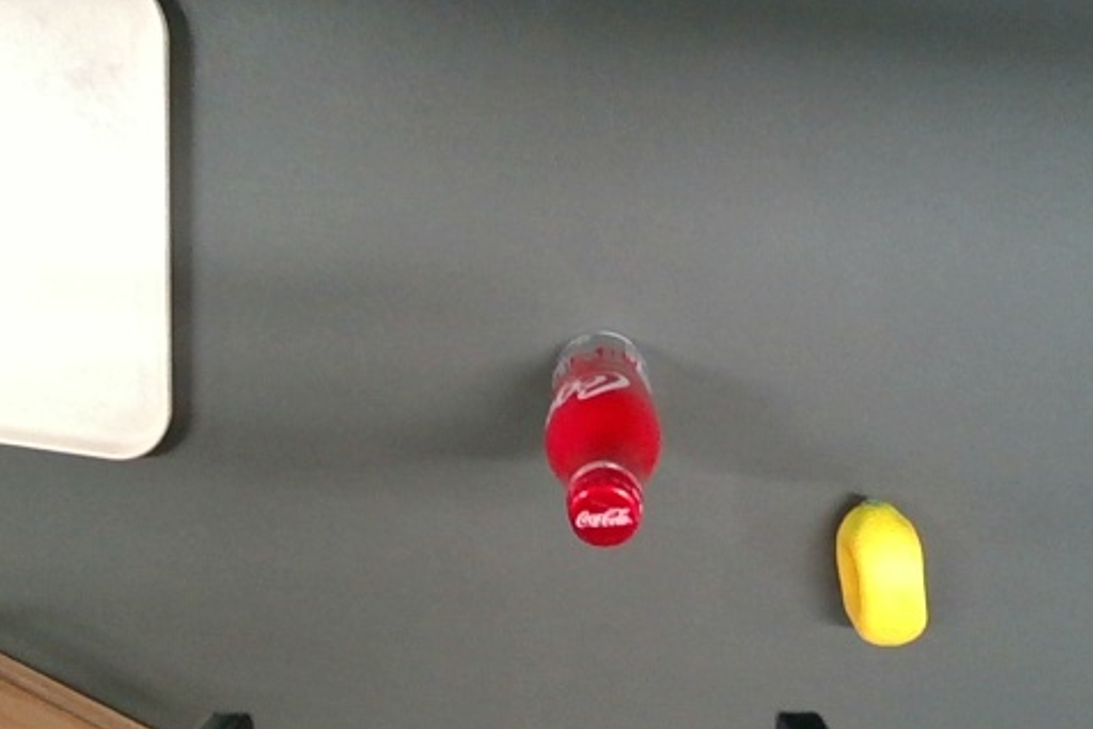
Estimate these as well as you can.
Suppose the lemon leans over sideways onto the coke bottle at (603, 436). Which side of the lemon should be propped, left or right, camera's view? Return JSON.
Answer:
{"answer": "left"}
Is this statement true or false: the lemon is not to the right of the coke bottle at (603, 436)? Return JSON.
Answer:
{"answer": "false"}
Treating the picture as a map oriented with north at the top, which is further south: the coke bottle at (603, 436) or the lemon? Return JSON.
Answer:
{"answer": "the lemon"}
